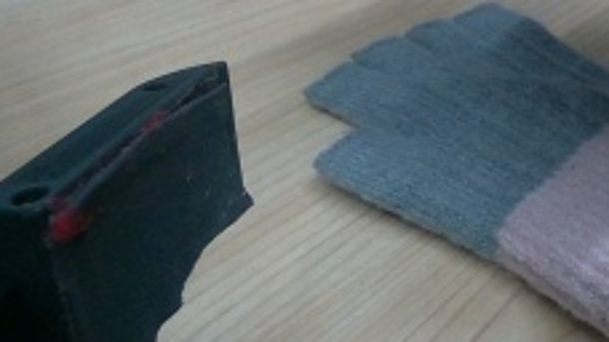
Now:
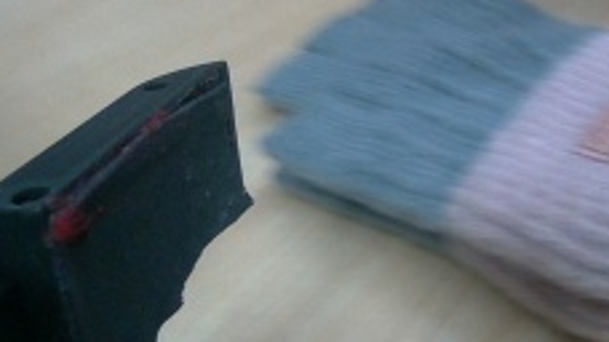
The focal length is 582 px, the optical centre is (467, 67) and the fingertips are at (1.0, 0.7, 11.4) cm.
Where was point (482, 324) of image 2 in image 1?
[529, 330]
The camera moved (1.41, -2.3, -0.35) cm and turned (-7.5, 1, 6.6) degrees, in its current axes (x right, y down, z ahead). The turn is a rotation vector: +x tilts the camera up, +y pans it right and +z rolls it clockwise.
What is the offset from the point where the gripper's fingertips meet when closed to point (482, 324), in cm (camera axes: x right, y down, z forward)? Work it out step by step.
Match in image 1: (529, 330)
Lens distortion: small
With the camera's turn undone = (529, 330) rotated by (7.5, -1, -6.6) degrees = (540, 235)
Disparity in y = 235 - 324 = -89 px
Pixels from centre = 235 - 67 = 168 px
Depth = (focal length × move down - pixels from centre × move ahead) / disparity = (582 × (-2.3) - 168 × (-0.35)) / (-89) = (-1338.6 - (-58.8)) / (-89) = -1279.8 / (-89) = 14.4 cm
Right of the camera = (x - centre x) × depth / focal length = (482 - 467) × 14.4 / 582 = 0.4 cm
Down from the camera = (y - centre y) × depth / focal length = (324 - 67) × 14.4 / 582 = 6.4 cm
From the fingertips = (right, down, depth) - fingertips = (0.4, 6.4, 14.4) - (1.0, 0.7, 11.4) = (-0.6, 5.7, 3.0) cm
Would the fingertips close on that exact spot? no
